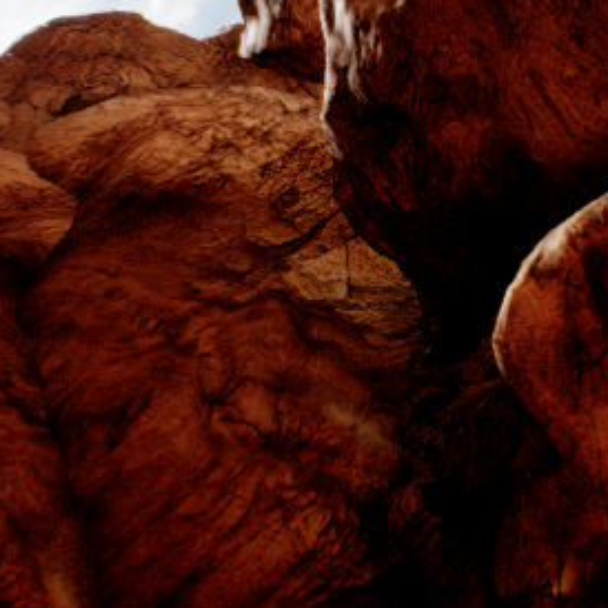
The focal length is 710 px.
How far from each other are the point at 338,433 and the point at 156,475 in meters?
3.54

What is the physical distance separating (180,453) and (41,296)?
467cm

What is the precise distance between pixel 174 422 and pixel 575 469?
8.49 meters

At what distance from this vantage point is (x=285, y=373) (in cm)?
1545

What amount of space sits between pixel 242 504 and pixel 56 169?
995 centimetres

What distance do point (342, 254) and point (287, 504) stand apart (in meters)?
6.49

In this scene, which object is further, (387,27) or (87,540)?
(87,540)

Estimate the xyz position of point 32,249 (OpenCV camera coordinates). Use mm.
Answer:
(-6111, -1382, 16831)

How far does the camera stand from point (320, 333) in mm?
16322

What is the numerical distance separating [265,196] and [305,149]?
2.03 m

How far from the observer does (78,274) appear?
1616cm

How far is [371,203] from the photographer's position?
13.4 metres

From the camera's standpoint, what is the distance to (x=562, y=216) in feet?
33.1

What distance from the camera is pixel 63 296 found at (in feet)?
52.2

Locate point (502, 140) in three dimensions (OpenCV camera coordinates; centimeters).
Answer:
(276, -227, 938)

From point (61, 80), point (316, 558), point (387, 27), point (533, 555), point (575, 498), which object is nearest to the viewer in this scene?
point (575, 498)

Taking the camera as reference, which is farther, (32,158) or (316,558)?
(32,158)

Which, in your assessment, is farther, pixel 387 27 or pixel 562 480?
pixel 387 27

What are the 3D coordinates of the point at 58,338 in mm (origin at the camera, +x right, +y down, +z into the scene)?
(-4941, 546, 15428)

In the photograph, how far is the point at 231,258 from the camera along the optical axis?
16676 mm

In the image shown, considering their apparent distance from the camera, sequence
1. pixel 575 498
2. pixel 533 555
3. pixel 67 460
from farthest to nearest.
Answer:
pixel 67 460 → pixel 533 555 → pixel 575 498

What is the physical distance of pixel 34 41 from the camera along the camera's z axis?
93.1 ft

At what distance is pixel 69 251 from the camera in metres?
16.7
